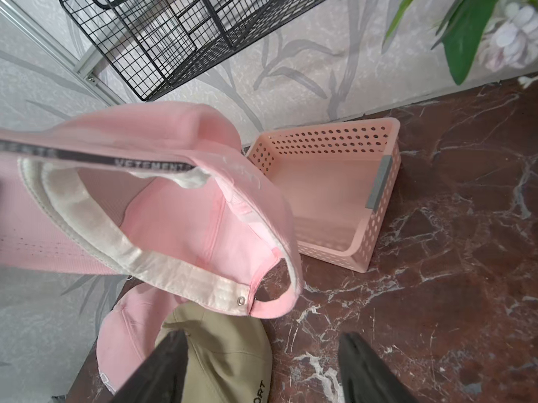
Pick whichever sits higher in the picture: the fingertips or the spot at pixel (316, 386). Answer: The fingertips are higher in the picture.
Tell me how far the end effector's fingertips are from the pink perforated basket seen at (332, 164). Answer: 439 mm away.
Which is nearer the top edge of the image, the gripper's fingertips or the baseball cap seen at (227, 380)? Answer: The gripper's fingertips are closer to the top edge than the baseball cap seen at (227, 380).
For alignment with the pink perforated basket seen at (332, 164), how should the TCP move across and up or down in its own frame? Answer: The alignment correction needed for the pink perforated basket seen at (332, 164) in the gripper's frame is 138 mm to the right and 81 mm down.
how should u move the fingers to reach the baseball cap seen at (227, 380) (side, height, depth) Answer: It needs 43 mm to the left, 251 mm down and 128 mm forward.
